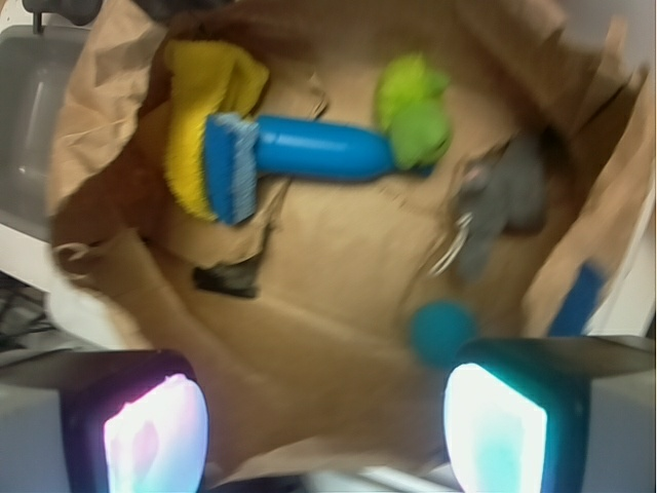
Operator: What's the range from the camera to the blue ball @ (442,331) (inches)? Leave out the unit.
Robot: 7.6
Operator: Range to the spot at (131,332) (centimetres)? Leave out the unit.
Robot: 12.2
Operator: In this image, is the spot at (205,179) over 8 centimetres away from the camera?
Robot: yes
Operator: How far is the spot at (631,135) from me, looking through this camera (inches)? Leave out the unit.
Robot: 4.1
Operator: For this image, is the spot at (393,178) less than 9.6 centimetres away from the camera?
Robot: no
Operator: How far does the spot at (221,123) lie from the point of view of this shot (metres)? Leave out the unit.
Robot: 0.171
